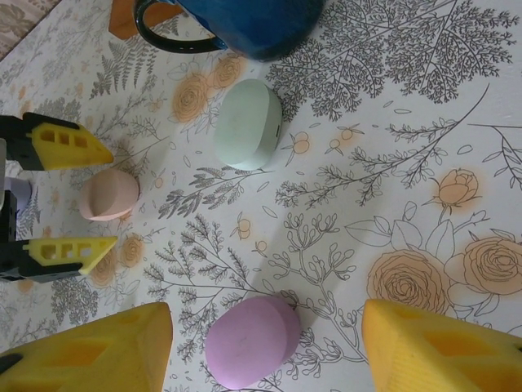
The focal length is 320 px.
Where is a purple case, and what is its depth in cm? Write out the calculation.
Location: (251, 338)
Edge pixels: (210, 373), (292, 308)
Span in the image = √((292 − 210)² + (373 − 308)²) = 105 px
Physical span ≈ 6.1 cm
Depth = focal length × physical span ÷ span in the image = 320 × 6.1 ÷ 105 = 18.6 cm
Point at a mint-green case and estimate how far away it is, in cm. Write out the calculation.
Location: (249, 124)
Edge pixels: (238, 168), (260, 81)
Span in the image = √((260 − 238)² + (168 − 81)²) = 90 px
Physical span ≈ 5.8 cm
Depth = focal length × physical span ÷ span in the image = 320 × 5.8 ÷ 90 = 20.6 cm
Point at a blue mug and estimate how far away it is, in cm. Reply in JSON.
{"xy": [245, 24], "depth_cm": 19.5}
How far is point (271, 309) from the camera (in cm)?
17.4
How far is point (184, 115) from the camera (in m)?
0.274
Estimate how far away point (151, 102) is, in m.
0.302
